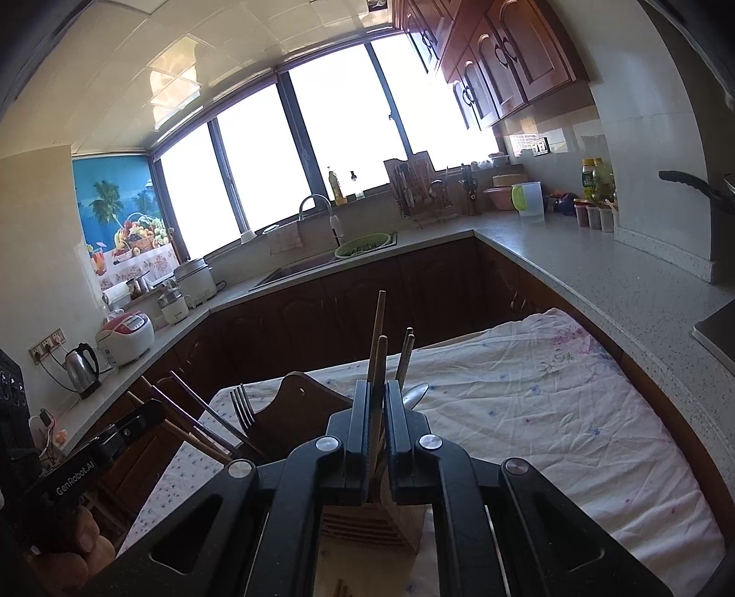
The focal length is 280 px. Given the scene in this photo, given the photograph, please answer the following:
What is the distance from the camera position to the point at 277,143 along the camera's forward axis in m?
1.671

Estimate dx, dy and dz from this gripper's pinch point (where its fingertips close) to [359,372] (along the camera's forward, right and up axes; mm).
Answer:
(378, -27, -67)

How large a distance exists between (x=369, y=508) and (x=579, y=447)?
24.3 centimetres

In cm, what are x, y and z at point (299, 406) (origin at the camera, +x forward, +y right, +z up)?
(21.6, -6.0, -7.4)

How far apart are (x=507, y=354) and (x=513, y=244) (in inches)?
19.21

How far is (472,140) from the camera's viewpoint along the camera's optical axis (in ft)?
4.922

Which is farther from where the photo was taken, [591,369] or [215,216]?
[215,216]

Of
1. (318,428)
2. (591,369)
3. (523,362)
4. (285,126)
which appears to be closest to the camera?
(318,428)

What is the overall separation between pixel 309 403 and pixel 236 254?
6.397 feet

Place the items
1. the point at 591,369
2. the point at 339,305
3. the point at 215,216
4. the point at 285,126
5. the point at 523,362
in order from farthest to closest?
the point at 215,216 > the point at 285,126 > the point at 339,305 > the point at 523,362 > the point at 591,369

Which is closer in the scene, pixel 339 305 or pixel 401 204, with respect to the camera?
pixel 339 305

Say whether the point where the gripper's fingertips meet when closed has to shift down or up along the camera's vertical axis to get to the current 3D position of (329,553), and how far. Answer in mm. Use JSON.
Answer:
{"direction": "down", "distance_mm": 210}

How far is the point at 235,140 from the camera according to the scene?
5.449 ft

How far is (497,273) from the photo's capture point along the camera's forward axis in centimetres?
94.0

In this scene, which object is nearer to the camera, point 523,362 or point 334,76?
point 523,362

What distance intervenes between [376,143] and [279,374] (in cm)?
157.3

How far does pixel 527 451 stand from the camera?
10.12 inches

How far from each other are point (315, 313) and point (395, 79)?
1.661 metres

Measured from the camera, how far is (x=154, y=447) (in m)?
0.810

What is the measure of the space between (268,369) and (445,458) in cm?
159.8

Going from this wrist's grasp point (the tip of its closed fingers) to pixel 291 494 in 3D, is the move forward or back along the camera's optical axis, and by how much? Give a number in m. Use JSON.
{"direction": "back", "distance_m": 0.075}

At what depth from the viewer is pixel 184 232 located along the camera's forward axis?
1.954 meters

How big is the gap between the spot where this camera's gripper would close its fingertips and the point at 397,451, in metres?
0.056

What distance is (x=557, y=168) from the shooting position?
1.025 metres

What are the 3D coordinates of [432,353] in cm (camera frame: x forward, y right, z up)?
(48.6, 10.4, -6.8)

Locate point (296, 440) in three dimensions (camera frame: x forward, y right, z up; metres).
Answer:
(0.228, -0.068, -0.111)

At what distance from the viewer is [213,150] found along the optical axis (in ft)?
5.499
